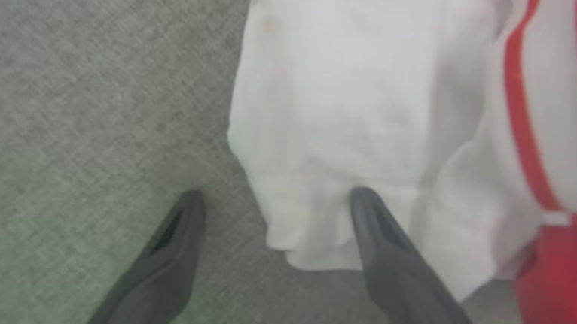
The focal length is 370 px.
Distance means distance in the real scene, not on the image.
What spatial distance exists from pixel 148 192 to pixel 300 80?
0.048 metres

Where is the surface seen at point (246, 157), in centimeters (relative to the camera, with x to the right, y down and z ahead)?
(-1.1, -0.1, 9.6)

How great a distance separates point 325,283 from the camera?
9.7cm

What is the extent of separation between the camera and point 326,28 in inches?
3.77

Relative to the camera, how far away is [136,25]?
9.7 cm

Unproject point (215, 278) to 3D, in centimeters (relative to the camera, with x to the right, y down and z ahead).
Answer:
(-1.9, 3.0, 9.4)

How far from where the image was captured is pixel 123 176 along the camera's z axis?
9.3 centimetres

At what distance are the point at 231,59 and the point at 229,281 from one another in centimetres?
5.8

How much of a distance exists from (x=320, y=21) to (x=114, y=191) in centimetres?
6.8

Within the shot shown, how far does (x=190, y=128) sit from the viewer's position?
9.6 centimetres

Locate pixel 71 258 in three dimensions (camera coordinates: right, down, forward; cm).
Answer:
(-5.4, 2.4, 9.0)

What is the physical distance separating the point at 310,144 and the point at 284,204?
1.7cm

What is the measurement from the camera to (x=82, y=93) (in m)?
0.094

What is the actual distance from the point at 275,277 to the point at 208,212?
0.080ft

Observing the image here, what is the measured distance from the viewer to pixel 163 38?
9.7 cm

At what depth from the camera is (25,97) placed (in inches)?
3.63

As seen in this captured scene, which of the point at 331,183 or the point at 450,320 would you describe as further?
the point at 331,183

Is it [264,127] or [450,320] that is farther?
[264,127]

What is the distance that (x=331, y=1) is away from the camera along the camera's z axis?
0.316ft

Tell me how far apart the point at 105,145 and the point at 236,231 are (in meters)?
0.039
